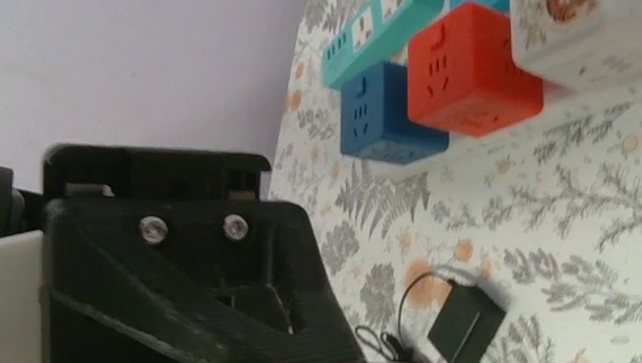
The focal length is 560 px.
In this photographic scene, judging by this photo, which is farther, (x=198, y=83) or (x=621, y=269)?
(x=198, y=83)

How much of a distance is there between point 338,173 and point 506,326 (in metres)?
0.281

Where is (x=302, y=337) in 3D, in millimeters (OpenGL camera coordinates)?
(-3, -28, -100)

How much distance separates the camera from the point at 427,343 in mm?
445

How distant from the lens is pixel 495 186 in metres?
0.409

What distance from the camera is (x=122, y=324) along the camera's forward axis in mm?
113

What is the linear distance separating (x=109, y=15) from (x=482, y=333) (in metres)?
0.588

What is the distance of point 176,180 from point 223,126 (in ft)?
2.083

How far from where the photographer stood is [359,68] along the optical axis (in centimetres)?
57.1

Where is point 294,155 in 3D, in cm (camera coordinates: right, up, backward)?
(-3.4, 3.2, -72.2)

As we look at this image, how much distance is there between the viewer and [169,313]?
0.104 meters

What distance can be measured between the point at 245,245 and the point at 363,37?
43.8cm

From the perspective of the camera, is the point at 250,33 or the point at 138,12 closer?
the point at 138,12

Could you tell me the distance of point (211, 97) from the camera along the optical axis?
778mm

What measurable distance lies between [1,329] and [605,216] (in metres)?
0.313

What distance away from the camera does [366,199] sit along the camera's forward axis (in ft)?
1.833

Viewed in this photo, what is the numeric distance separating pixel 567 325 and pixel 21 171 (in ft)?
2.039

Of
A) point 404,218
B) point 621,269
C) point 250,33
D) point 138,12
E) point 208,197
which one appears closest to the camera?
point 208,197

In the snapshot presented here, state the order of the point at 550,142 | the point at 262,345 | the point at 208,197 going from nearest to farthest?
the point at 262,345 → the point at 208,197 → the point at 550,142

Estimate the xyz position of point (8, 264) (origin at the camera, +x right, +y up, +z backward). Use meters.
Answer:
(-0.081, -0.021, -0.144)

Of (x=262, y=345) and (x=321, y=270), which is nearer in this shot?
(x=262, y=345)

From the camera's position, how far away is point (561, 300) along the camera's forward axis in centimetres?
34.5

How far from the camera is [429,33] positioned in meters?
0.357
